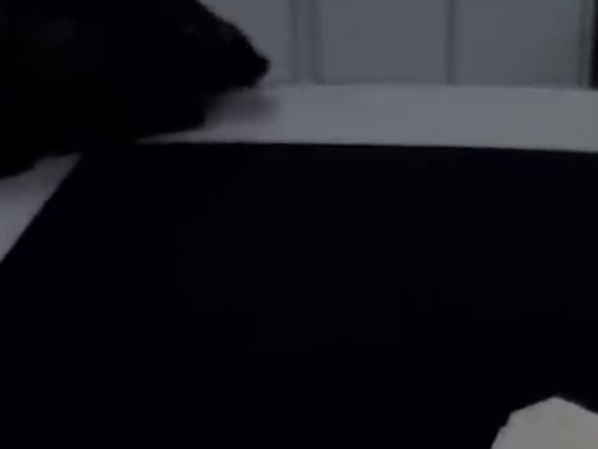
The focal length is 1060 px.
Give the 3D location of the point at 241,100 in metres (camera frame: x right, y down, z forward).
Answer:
(-0.057, -0.125, 1.050)

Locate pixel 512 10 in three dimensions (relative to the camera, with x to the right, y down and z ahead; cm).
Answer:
(67.0, -68.3, 320.3)

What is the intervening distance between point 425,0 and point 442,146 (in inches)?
96.09

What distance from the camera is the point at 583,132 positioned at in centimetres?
95.1

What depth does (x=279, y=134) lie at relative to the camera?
3.060 ft

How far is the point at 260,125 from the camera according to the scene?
0.960 metres

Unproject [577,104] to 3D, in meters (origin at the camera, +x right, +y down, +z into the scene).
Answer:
(0.285, -0.126, 1.043)

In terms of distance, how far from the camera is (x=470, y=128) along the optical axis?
95.3cm

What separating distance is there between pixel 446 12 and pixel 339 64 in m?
0.382

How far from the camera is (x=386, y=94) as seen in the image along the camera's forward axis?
1.062 metres

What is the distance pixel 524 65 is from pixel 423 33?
1.122 ft

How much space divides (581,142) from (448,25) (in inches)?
94.24

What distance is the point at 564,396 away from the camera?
0.510 meters

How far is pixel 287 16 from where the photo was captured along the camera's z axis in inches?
128.15

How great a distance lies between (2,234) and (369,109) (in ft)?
1.326

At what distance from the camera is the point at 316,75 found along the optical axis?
3355 mm

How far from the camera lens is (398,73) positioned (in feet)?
10.914
